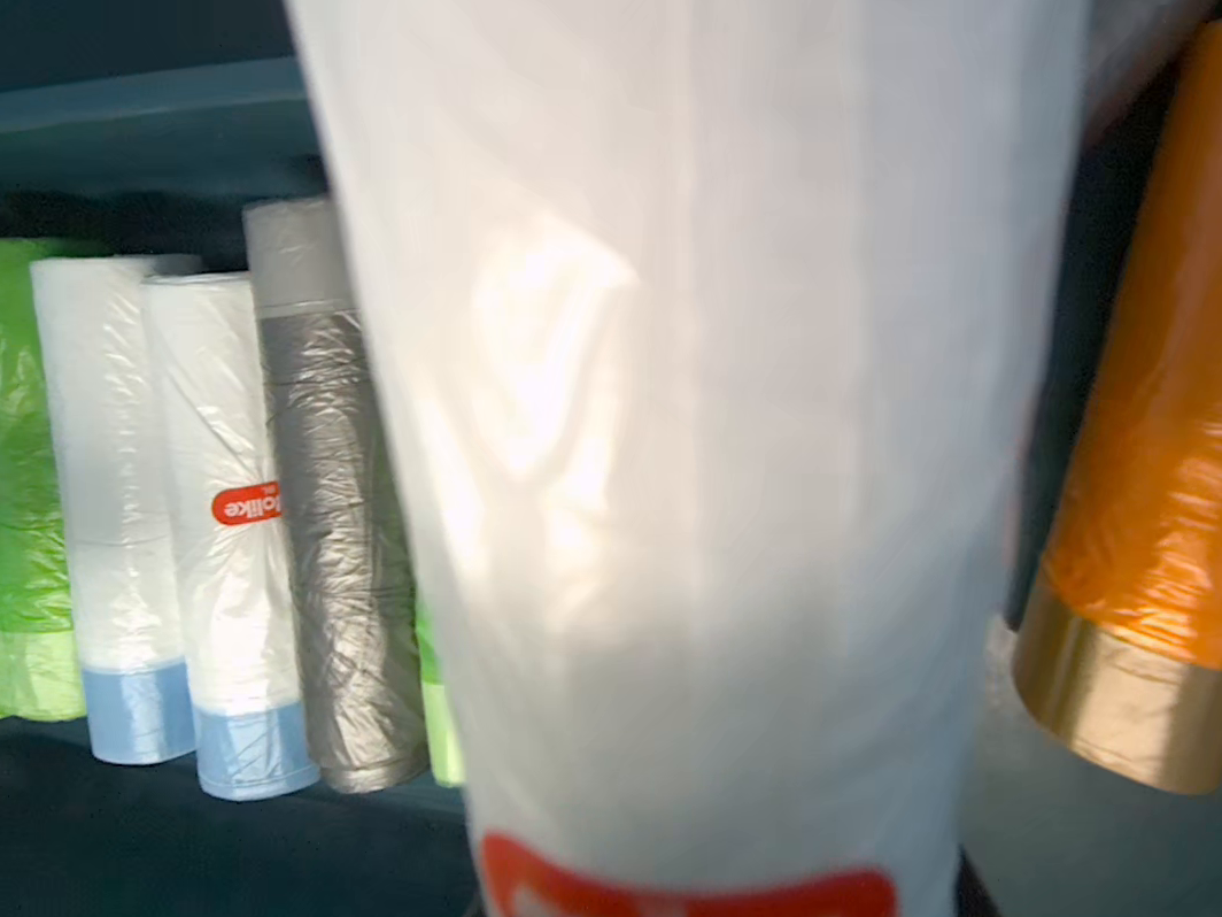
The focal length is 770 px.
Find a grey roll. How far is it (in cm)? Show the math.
Pixel: (327, 430)
Opposite edges: (304, 199), (375, 789)
Apparent span = sqrt((375 - 304)^2 + (789 - 199)^2) = 594 px
Actual span: about 15.4 cm
Depth = focal length * actual span / apparent span = 770 * 15.4 / 594 = 20.0 cm
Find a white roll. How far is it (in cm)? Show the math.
Pixel: (106, 420)
Opposite edges: (114, 257), (114, 762)
Apparent span = 762 - 257 = 505 px
Actual span: about 14.5 cm
Depth = focal length * actual span / apparent span = 770 * 14.5 / 505 = 22.1 cm
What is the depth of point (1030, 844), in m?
0.217
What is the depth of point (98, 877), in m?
0.274
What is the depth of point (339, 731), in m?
0.218
